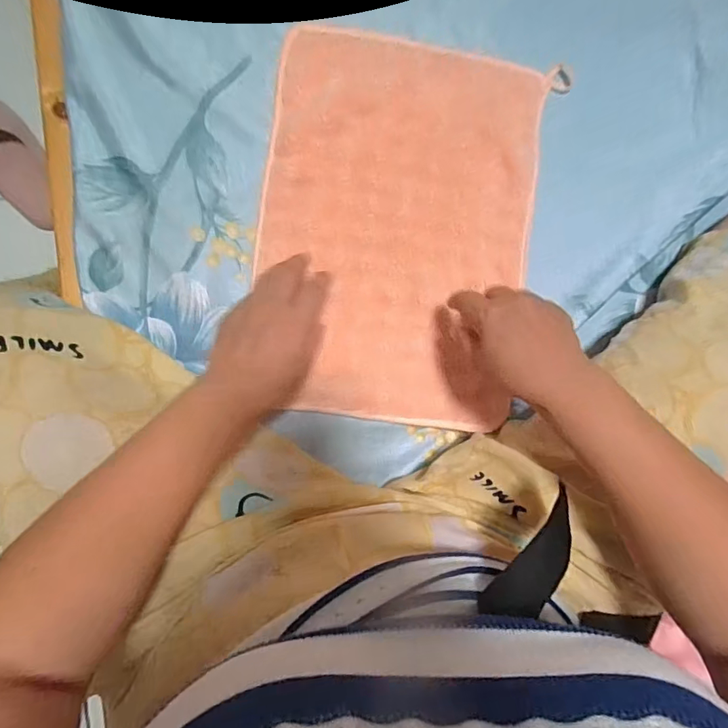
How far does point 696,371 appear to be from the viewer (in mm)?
402

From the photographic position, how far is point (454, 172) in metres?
0.495

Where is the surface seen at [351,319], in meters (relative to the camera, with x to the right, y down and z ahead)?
(-0.013, -0.046, 0.487)

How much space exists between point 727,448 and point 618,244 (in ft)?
0.768

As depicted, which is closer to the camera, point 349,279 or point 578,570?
point 578,570

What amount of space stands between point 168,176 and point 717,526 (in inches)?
20.97

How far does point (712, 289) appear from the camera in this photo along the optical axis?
0.440 meters

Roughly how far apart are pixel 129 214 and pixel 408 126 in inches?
11.56

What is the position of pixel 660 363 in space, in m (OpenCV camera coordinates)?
(0.260, 0.000, 0.417)

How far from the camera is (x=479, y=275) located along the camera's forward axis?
0.499m

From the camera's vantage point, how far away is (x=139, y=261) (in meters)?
0.480

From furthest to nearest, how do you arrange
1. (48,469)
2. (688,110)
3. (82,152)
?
1. (688,110)
2. (82,152)
3. (48,469)

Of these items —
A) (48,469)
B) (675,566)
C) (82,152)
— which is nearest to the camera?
(675,566)

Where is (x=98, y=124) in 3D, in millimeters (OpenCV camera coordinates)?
(-262, -236, 471)

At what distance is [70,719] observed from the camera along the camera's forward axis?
242mm

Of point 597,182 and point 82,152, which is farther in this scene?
point 597,182

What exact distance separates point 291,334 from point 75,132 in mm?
324

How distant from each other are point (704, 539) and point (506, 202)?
35.3 cm

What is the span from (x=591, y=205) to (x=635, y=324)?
153 millimetres

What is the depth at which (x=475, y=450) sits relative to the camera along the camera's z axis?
45.3 centimetres

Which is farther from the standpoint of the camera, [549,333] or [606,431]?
[549,333]

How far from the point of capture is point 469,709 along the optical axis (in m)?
0.187

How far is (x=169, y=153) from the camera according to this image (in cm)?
47.9
